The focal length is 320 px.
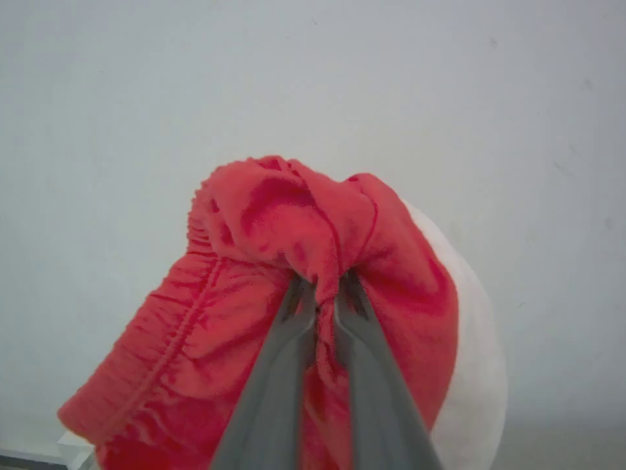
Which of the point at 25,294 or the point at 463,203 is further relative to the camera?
the point at 25,294

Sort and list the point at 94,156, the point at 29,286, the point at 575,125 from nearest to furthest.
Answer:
the point at 575,125
the point at 94,156
the point at 29,286

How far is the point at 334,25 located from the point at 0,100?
41.6 centimetres

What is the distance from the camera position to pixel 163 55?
0.37 m

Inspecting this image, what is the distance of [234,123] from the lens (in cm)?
39.1

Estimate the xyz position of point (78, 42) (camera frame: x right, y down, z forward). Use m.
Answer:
(-0.268, -0.220, 0.365)

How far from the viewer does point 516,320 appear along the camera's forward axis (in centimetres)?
43.5

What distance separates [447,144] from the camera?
0.36 m

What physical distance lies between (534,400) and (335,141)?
1.664ft

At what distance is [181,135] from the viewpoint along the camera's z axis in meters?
0.40

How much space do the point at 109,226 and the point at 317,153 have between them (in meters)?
0.30

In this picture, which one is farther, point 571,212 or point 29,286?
point 29,286

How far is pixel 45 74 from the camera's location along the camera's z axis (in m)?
0.38

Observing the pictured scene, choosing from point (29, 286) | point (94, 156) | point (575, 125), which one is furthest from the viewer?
point (29, 286)

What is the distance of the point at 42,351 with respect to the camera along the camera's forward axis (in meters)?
0.54

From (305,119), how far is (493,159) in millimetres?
228

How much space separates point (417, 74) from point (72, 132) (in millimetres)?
425

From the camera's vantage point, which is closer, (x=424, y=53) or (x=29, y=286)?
(x=424, y=53)

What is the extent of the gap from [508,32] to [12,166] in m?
0.63

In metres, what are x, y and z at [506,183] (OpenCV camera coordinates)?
(0.232, -0.062, 0.368)

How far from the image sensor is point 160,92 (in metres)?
0.38

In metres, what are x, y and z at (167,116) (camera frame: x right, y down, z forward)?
(-0.176, -0.143, 0.394)

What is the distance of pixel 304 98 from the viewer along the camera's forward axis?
371mm
